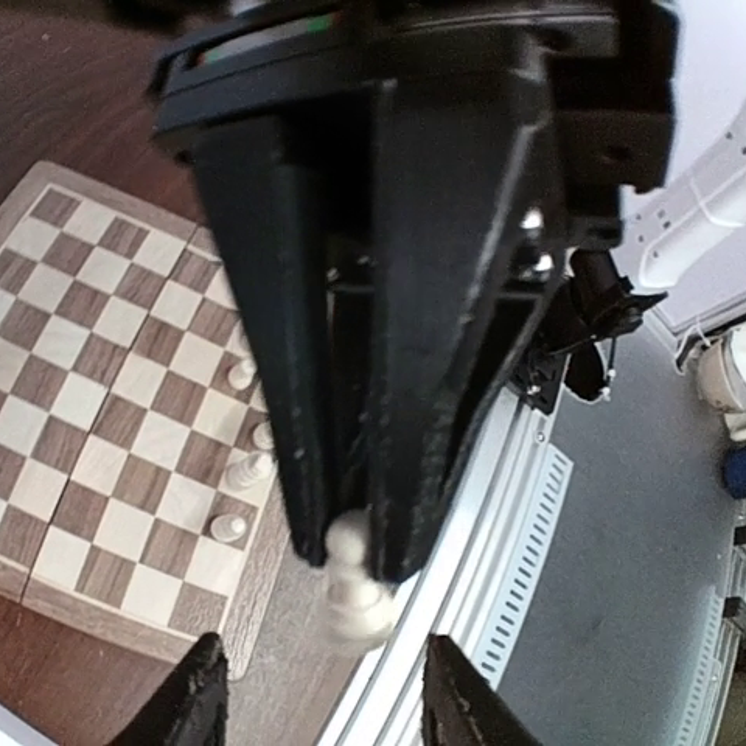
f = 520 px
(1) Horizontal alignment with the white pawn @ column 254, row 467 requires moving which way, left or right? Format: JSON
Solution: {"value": "left"}
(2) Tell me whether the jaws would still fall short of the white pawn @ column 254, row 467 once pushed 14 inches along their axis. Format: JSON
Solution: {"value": false}
